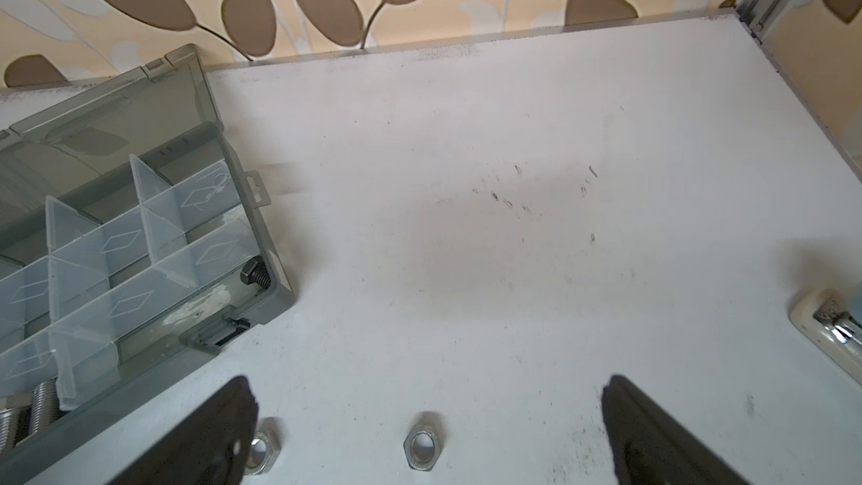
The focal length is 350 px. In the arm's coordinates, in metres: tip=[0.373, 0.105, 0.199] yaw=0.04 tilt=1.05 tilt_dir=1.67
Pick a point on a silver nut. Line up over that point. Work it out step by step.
Silver nut: pixel (422, 449)
Where the gripper would land: (453, 430)
Gap right in the image: about -0.022 m
Gap up in the image: about -0.010 m
Image right, in the arm's axes = (cos(yaw), sin(yaw)) = (cos(0.04), sin(0.04)) = (0.999, 0.040)
Image up, in the arm's axes = (-sin(yaw), cos(yaw)) = (-0.040, 0.999)
Move = gap right * image right + gap up * image up = -0.022 * (0.999, 0.040) + (-0.010) * (-0.040, 0.999) = (-0.022, -0.011) m
New position = tip + move = (0.373, 0.105) + (-0.022, -0.011) = (0.351, 0.094) m
Distance to move = sqrt((-0.022)^2 + (-0.011)^2) = 0.025 m
Lined up already (within 0.02 m)? 0.025 >= 0.02, so no
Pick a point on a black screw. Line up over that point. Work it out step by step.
Black screw: pixel (254, 272)
Where the gripper would land: (453, 430)
Gap right in the image: about -0.169 m
Gap up in the image: about 0.109 m
Image right, in the arm's axes = (cos(yaw), sin(yaw)) = (cos(0.04), sin(0.04)) = (0.999, 0.040)
Image up, in the arm's axes = (-sin(yaw), cos(yaw)) = (-0.040, 0.999)
Move = gap right * image right + gap up * image up = -0.169 * (0.999, 0.040) + 0.109 * (-0.040, 0.999) = (-0.173, 0.102) m
New position = tip + move = (0.373, 0.105) + (-0.173, 0.102) = (0.200, 0.207) m
Distance to move = sqrt((-0.173)^2 + 0.102^2) = 0.201 m
Lined up already (within 0.02 m)? 0.201 >= 0.02, so no
